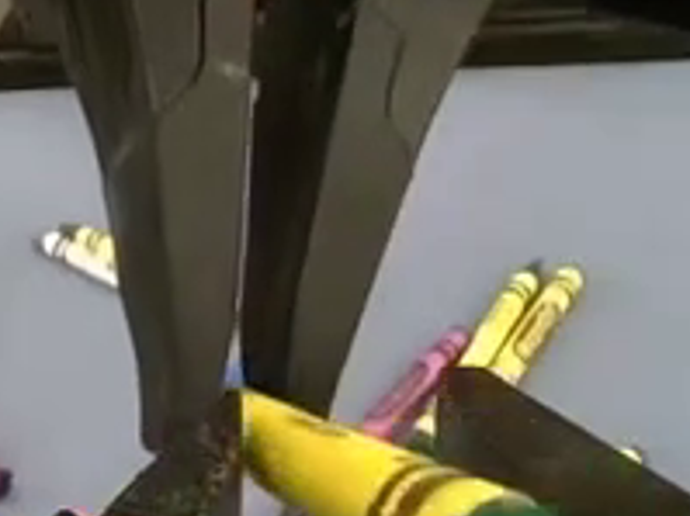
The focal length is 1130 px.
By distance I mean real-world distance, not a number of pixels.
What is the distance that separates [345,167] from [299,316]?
0.70 inches

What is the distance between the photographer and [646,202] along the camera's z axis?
1.353 ft

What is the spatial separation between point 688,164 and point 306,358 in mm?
333

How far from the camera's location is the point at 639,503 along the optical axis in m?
0.078

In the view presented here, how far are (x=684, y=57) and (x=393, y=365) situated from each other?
0.720ft

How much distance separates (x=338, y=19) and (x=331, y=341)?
3.9 centimetres

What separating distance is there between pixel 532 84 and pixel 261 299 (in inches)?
14.46

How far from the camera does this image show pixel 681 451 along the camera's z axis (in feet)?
1.059

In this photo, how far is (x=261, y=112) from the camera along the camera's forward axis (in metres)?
0.154

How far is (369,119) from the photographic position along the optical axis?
130 millimetres

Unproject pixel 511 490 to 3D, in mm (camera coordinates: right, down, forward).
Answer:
(11, 16, 80)

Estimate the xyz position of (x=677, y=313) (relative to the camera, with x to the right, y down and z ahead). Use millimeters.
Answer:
(102, 17, 367)

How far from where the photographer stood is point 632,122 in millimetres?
454

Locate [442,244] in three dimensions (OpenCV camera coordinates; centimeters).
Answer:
(3.2, -0.5, 39.9)

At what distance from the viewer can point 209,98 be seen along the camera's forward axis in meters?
0.123

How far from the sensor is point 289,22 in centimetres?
15.3

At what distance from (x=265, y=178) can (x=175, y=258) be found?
0.086 feet

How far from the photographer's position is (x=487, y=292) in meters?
0.378
